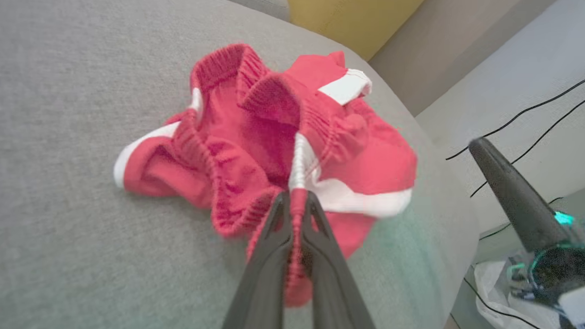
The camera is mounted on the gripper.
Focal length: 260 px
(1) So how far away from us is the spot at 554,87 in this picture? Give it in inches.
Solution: ~29.8 inches.
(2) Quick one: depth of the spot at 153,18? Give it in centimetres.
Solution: ~21.8 centimetres.
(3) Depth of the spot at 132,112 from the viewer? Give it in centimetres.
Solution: ~15.2 centimetres.
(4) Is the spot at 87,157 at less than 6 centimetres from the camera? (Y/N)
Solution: N.
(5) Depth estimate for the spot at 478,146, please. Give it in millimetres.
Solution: ~210 millimetres.
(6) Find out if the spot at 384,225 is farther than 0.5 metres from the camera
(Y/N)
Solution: N.
